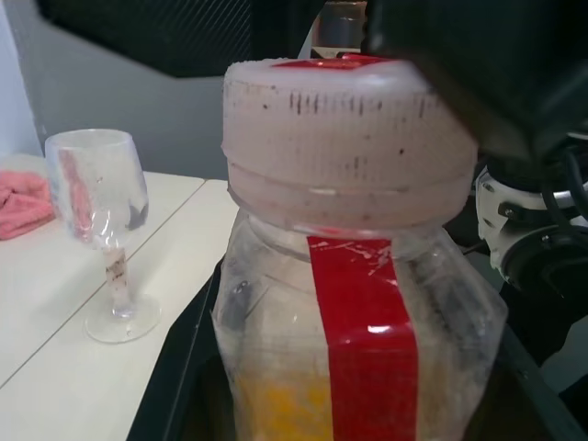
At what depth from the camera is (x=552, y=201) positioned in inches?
7.79

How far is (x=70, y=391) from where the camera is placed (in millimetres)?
270

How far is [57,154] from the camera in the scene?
23.5 centimetres

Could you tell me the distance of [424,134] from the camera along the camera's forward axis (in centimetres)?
6.3

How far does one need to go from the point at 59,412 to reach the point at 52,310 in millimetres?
119

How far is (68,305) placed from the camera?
348mm

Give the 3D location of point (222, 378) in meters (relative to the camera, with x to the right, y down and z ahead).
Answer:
(-0.012, 0.026, 0.061)

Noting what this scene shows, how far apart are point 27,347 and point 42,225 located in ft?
0.76

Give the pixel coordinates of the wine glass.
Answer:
[96, 231]

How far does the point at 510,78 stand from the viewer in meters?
0.06

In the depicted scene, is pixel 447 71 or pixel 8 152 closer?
pixel 447 71

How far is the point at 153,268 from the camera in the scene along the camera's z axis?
41.0 cm

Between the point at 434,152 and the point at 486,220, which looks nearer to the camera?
the point at 434,152

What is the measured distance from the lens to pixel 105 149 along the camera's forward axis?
0.791ft

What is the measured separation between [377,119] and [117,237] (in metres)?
0.26

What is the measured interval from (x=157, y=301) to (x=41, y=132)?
0.62m

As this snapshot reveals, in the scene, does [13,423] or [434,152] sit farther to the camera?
[13,423]

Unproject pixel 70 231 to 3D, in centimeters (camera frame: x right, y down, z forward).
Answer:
(-16.5, 0.7, 26.4)
